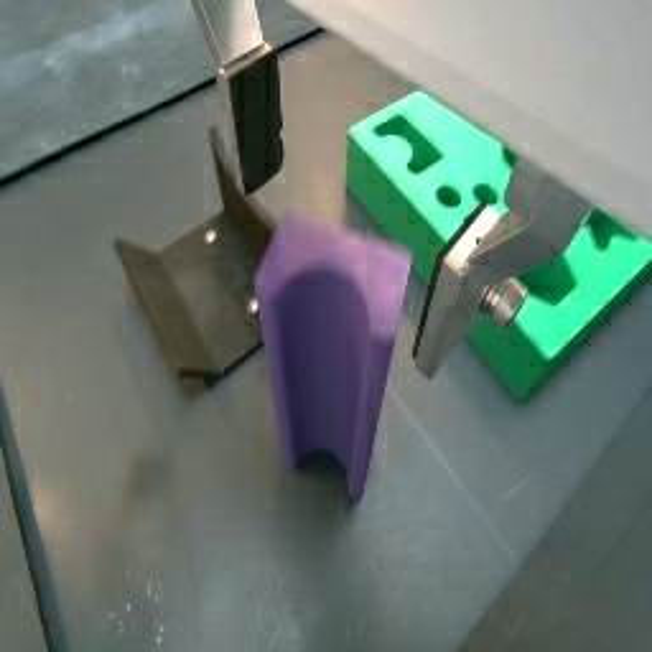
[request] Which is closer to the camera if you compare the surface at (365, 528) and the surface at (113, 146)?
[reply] the surface at (365, 528)
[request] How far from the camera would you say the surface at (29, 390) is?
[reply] 12.1 in
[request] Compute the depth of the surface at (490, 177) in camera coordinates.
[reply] 13.4 in
